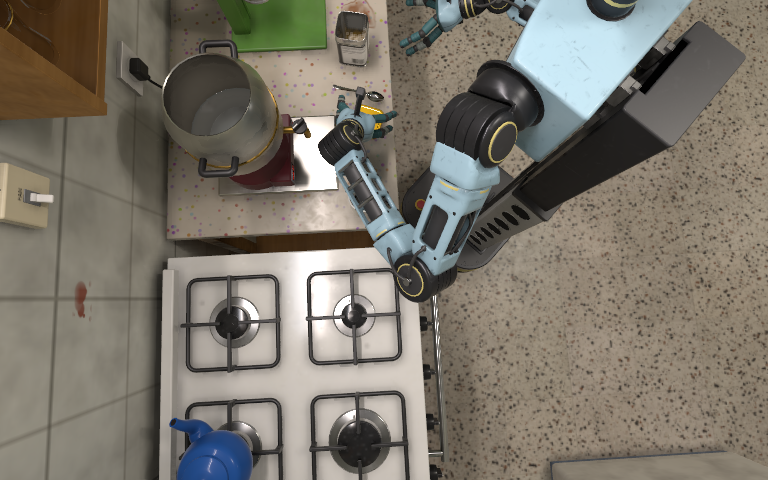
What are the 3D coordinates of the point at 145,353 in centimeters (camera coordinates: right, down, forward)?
(-52.8, 25.1, 92.8)

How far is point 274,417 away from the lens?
955 mm

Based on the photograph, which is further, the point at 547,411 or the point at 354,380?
the point at 547,411

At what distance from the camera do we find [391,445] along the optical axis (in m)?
0.911

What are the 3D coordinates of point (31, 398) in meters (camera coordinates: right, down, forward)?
(-0.521, 0.234, 0.620)

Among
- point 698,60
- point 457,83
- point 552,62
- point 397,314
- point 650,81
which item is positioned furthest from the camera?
point 457,83

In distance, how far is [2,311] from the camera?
0.580m

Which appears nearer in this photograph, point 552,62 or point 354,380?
point 552,62

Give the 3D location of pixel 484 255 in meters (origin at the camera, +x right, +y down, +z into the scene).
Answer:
(0.398, 0.061, 1.662)

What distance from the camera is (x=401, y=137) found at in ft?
6.502

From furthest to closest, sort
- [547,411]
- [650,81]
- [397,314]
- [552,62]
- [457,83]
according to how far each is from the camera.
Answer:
[457,83] → [547,411] → [397,314] → [650,81] → [552,62]

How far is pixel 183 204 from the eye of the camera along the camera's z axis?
1048 millimetres

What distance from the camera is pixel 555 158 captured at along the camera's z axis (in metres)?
0.834

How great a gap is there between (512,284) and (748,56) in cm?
165.4

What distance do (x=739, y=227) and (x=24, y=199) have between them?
254.9cm

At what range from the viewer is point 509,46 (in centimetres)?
205.5

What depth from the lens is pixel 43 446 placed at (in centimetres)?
63.7

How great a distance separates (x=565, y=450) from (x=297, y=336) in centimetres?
144.5

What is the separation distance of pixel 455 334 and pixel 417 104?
3.571ft

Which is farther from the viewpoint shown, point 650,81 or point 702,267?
point 702,267

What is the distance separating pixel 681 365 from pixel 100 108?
225.5cm

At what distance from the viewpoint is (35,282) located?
63.8cm

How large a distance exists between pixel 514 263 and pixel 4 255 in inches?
68.34
